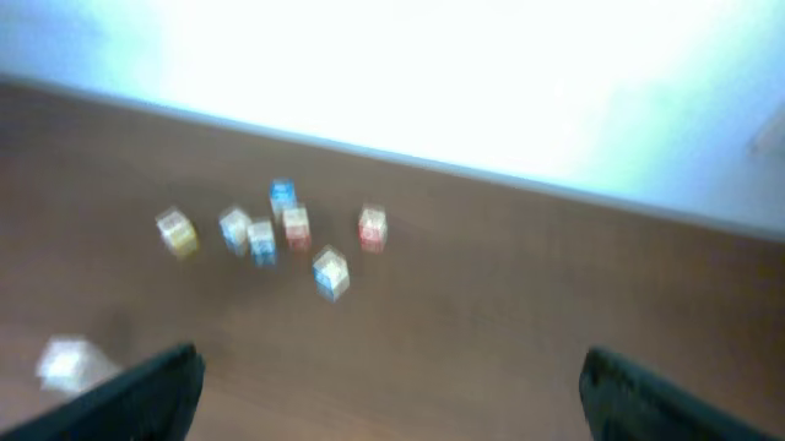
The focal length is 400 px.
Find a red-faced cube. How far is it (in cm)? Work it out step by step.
Location: (372, 216)
Edges: (372, 206), (372, 251)
Apparent size = 251 − 206 = 45 px
Physical size ≈ 6.3 cm
Depth = focal length × physical size ÷ apparent size = 400 × 6.3 ÷ 45 = 56.0 cm
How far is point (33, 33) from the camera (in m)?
0.684
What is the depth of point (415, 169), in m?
0.660
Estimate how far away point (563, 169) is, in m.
0.623
